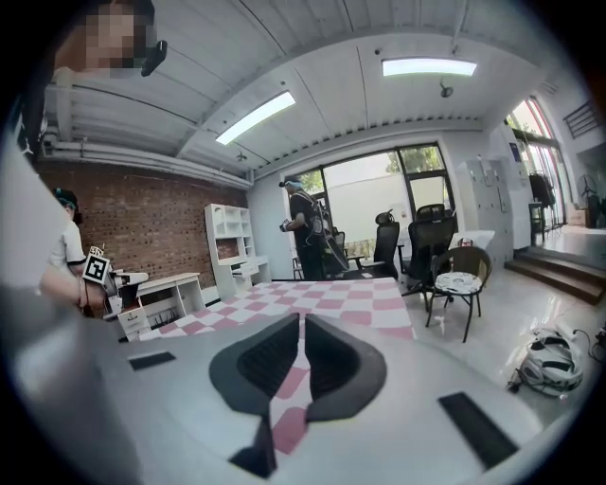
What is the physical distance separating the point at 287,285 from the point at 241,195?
3.544 m

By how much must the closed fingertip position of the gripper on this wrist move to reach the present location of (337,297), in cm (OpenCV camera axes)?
(12.5, 14.4, 38.4)

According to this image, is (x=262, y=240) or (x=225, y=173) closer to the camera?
(x=225, y=173)

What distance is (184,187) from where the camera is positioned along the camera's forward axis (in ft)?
7.028

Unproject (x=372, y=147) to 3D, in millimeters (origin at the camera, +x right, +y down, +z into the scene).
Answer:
(1403, -2000, 2469)

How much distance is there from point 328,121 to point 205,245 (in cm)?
327.0

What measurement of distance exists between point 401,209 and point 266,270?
3.021 m

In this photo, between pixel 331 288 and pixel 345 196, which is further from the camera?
pixel 345 196

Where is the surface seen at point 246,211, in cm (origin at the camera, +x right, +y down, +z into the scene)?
(-141.8, -77.5, 328.0)

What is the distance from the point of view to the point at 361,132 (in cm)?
231.8

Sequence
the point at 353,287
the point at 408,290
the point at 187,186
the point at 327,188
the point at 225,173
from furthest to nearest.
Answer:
the point at 327,188
the point at 225,173
the point at 187,186
the point at 408,290
the point at 353,287

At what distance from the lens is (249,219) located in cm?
334.6

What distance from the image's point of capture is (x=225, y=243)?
9.533ft

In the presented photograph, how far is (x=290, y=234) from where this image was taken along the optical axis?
3.356 meters

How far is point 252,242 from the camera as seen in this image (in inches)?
131.62

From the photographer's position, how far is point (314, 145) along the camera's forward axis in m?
2.721

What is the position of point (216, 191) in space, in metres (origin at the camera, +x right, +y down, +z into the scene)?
(-2.002, -1.170, 2.817)

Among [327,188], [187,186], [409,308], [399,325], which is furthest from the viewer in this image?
[327,188]

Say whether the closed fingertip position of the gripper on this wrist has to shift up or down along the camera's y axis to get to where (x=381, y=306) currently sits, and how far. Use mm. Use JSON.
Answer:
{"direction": "down", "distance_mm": 132}

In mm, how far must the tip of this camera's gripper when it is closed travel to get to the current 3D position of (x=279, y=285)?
669

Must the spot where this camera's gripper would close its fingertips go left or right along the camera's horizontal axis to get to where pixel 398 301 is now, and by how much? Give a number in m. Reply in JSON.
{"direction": "right", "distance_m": 0.291}

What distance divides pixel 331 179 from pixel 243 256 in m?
2.684

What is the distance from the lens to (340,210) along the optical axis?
3.089m

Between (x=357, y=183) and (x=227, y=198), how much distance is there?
302.3 centimetres

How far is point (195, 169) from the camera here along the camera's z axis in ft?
6.751

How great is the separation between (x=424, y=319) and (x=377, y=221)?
1.271 meters

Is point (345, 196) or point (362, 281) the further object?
point (345, 196)
